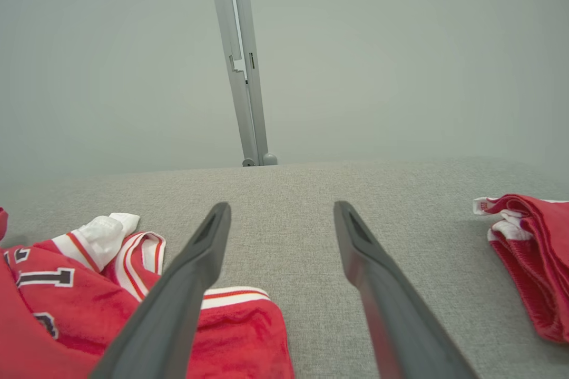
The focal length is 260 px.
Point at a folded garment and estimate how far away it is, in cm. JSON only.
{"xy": [557, 263], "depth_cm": 16.0}
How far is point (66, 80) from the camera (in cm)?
66.6
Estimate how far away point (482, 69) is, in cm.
56.7
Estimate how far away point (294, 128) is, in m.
0.693
